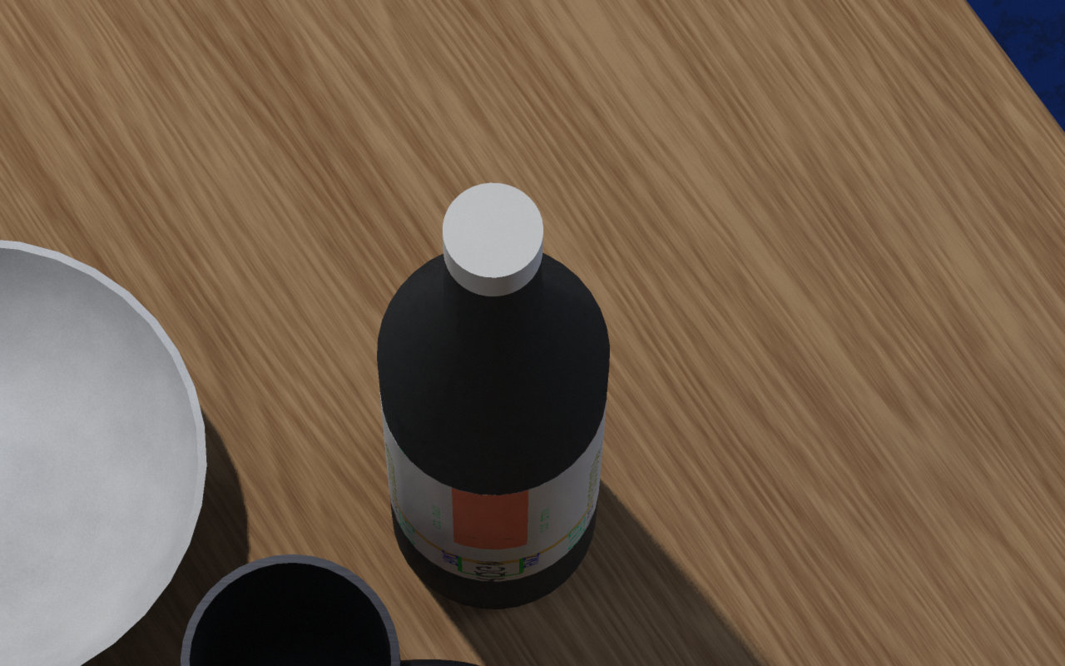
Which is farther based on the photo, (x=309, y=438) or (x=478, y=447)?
(x=309, y=438)

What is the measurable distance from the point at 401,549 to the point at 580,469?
5.67 inches

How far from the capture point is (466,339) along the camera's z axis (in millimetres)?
1204

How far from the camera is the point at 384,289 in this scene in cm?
146.3

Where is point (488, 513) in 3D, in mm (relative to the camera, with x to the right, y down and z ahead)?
(-15, 61, 1302)

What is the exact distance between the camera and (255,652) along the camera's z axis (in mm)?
1413

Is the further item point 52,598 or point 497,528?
point 52,598

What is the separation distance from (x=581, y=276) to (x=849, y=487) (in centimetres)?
12.9

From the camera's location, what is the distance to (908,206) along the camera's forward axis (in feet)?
4.84

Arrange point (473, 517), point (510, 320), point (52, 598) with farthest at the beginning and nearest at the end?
point (52, 598), point (473, 517), point (510, 320)

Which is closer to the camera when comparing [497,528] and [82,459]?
[497,528]

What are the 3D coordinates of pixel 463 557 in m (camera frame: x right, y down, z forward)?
(-0.024, 0.079, 1.360)

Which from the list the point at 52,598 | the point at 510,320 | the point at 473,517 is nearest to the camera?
the point at 510,320

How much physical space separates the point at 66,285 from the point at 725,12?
0.28 m

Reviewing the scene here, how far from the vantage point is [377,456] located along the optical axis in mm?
1442

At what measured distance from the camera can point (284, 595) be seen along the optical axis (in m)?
1.37

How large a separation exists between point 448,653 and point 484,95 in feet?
0.72

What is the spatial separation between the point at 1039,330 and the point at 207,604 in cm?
34.5

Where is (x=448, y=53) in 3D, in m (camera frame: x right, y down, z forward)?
(-0.032, -0.108, 1.494)

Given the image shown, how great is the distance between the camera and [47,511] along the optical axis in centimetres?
143.0

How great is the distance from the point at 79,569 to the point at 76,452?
0.04 m

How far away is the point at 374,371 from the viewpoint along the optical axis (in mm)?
1452

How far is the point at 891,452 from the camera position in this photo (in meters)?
1.44
